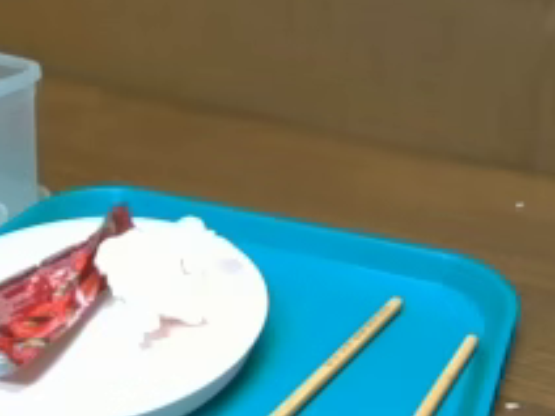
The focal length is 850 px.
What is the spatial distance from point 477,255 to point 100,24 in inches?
17.09

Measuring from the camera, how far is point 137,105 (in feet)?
2.48

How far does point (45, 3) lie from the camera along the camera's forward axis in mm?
804

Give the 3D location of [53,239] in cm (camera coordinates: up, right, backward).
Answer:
(-1.8, -12.9, -49.1)

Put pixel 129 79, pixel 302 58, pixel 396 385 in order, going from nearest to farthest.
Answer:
pixel 396 385 → pixel 302 58 → pixel 129 79

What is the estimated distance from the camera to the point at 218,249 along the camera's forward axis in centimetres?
46.9

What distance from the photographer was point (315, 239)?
0.50 m

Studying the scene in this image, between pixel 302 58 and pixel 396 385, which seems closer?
pixel 396 385

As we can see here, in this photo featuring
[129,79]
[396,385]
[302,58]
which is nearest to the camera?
[396,385]

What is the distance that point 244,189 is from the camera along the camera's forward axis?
598mm

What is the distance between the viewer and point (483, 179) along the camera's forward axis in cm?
61.5

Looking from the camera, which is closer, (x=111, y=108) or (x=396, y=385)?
(x=396, y=385)

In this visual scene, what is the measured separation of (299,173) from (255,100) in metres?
0.13

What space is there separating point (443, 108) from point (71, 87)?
362 millimetres

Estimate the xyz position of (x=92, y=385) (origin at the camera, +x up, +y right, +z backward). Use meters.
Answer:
(-0.082, -0.086, -0.397)

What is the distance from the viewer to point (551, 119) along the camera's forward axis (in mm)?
599

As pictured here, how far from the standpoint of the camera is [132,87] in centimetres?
78.9

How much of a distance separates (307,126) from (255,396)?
0.35m

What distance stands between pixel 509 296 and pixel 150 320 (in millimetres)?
183

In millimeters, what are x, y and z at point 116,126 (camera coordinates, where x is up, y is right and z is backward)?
(68, -135, -709)

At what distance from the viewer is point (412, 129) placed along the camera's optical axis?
0.66 metres

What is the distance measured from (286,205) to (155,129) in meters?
0.18
